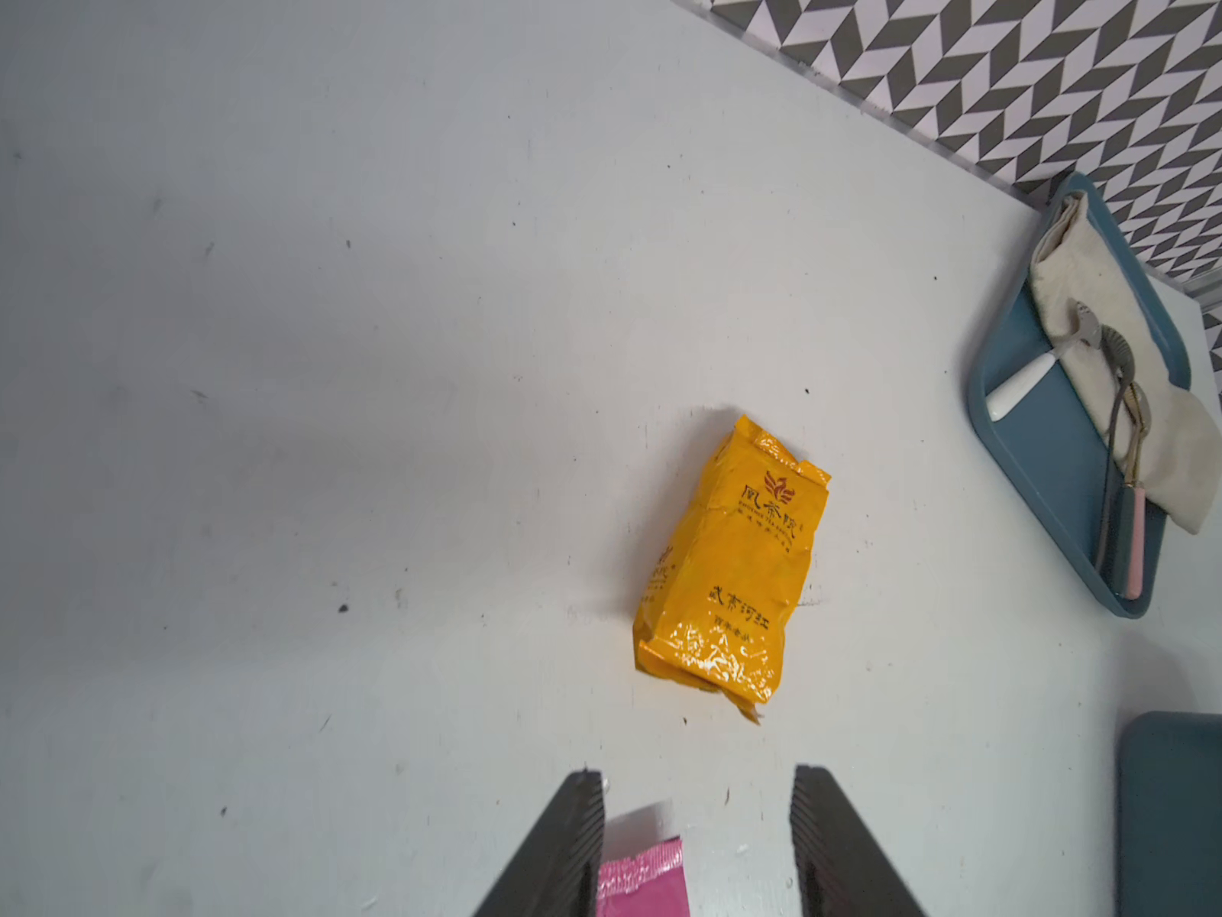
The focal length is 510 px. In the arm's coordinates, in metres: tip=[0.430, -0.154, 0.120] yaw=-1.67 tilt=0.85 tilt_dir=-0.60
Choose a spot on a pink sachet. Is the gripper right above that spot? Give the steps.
Pink sachet: at (642, 883)
Spot straight below the gripper: (512, 690)
Gap right in the image ≈ 0.048 m
Gap up in the image ≈ -0.063 m
Image right, in the arm's axes = (cos(yaw), sin(yaw)) = (cos(-1.67), sin(-1.67)) = (-0.099, -0.995)
Image up, in the arm's axes = (-sin(yaw), cos(yaw)) = (0.995, -0.099)
Move = gap right × image right + gap up × image up = 0.048 × (-0.099, -0.995) + (-0.063) × (0.995, -0.099) = (-0.067, -0.042) m
Target = tip + move = (0.430, -0.154) + (-0.067, -0.042) = (0.363, -0.196) m
Distance to move = √((-0.067)² + (-0.042)²) = 0.079 m
Lined up (within 0.02 m)? 0.079 ≥ 0.02, so no
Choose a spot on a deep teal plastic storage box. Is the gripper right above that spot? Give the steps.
Deep teal plastic storage box: at (1207, 772)
Spot straight below the gripper: (512, 690)
Gap right in the image ≈ 0.400 m
Gap up in the image ≈ -0.061 m
Image right, in the arm's axes = (cos(yaw), sin(yaw)) = (cos(-1.67), sin(-1.67)) = (-0.099, -0.995)
Image up, in the arm's axes = (-sin(yaw), cos(yaw)) = (0.995, -0.099)
Move = gap right × image right + gap up × image up = 0.400 × (-0.099, -0.995) + (-0.061) × (0.995, -0.099) = (-0.100, -0.392) m
Target = tip + move = (0.430, -0.154) + (-0.100, -0.392) = (0.330, -0.546) m
Distance to move = √((-0.100)² + (-0.392)²) = 0.405 m
Lined up (within 0.02 m)? 0.405 ≥ 0.02, so no
